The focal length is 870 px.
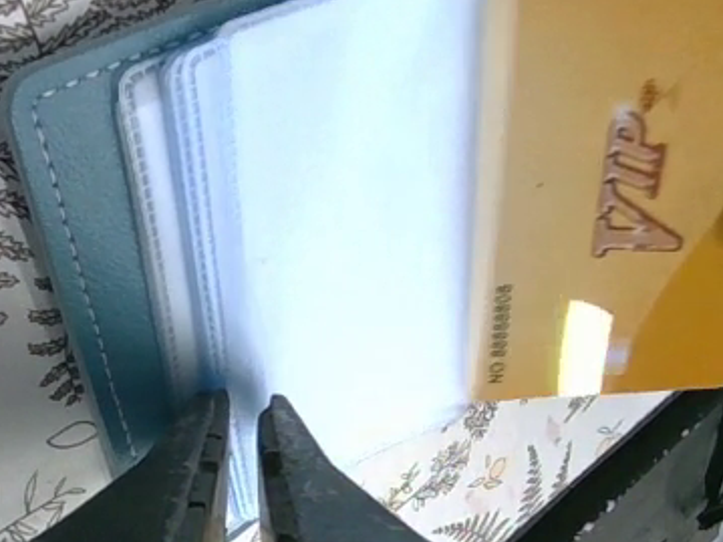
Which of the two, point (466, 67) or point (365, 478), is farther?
point (365, 478)

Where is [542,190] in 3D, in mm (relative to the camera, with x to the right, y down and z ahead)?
(30, -14, 155)

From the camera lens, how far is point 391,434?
174mm

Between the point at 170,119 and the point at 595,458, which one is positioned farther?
the point at 595,458

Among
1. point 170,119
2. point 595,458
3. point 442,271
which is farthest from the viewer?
point 595,458

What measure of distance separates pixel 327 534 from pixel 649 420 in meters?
0.28

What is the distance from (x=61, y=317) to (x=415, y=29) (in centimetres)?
6.8

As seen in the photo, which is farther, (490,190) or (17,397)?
(490,190)

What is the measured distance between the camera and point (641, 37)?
142mm

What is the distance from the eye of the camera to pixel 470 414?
0.23m

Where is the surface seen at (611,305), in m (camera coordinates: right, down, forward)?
(0.046, 0.007, 0.169)

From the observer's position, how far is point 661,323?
0.17m

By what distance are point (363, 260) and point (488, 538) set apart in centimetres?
15.5

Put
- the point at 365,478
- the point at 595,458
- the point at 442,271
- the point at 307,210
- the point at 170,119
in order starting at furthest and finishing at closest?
the point at 595,458 → the point at 365,478 → the point at 442,271 → the point at 307,210 → the point at 170,119

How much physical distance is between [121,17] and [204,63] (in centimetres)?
1.3

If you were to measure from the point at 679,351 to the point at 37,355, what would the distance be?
12.2cm

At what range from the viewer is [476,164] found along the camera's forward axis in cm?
15.0

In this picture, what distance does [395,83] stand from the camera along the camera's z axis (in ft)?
0.44

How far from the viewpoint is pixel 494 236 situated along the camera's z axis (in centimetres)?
15.9

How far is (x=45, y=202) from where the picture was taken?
0.359ft

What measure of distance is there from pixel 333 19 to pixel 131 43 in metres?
0.03

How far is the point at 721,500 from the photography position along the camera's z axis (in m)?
0.43

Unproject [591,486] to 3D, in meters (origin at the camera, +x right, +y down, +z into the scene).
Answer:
(0.083, 0.079, 0.327)
